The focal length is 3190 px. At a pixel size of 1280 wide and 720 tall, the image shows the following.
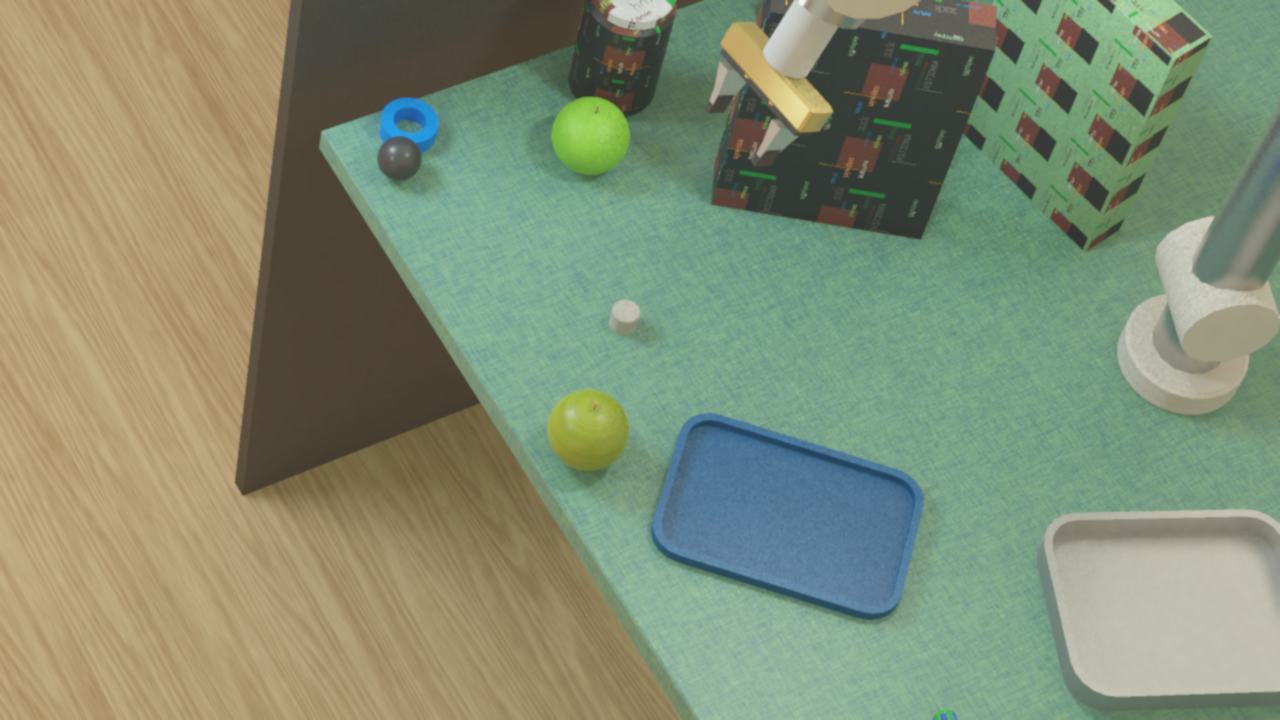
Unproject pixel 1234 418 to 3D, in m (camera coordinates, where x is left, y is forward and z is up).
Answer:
(-0.569, 3.056, -0.056)

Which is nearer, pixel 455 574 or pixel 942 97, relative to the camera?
pixel 942 97

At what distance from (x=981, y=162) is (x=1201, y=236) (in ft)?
0.983

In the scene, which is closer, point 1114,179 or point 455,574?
point 1114,179

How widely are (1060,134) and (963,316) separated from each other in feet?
0.657

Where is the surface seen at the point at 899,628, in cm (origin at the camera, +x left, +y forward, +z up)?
(-23.2, 285.7, -24.0)

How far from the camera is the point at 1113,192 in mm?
3065

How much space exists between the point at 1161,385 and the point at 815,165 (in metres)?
0.388

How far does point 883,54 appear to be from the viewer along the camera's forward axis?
290.2 cm

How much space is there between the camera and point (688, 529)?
113.24 inches

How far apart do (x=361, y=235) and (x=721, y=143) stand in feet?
1.516

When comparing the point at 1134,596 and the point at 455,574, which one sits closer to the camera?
the point at 1134,596

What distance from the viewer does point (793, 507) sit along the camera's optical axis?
2.909m

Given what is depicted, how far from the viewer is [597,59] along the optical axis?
3.075 meters

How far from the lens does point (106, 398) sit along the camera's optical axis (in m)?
3.715

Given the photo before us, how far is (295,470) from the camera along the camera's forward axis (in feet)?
12.099

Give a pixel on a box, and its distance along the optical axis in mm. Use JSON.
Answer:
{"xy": [1084, 102], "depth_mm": 3032}

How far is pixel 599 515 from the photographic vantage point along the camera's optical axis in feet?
9.425
